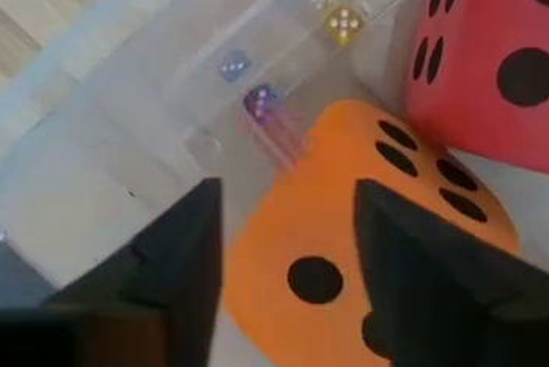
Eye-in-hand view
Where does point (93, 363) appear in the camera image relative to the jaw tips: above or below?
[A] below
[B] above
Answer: A
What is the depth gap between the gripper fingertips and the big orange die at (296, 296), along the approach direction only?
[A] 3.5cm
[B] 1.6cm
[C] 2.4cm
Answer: A
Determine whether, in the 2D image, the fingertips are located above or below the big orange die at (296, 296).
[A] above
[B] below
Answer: A
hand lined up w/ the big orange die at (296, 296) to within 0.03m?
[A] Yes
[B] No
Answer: B
